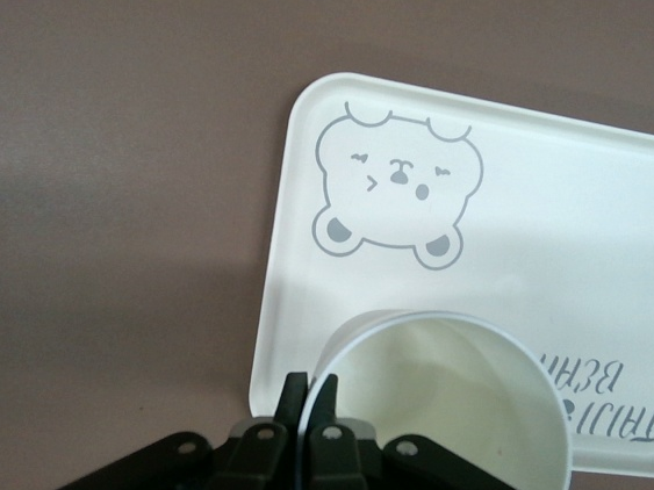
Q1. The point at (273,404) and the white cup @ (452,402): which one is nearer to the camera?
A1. white cup @ (452,402)

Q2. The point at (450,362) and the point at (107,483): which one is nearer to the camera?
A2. point at (107,483)

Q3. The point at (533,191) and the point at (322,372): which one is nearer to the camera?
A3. point at (322,372)

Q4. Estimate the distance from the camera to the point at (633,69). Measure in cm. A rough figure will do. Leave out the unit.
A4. 28

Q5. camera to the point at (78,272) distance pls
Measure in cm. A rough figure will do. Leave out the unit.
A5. 26

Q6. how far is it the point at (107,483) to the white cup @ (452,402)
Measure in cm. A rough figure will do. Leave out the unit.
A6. 14

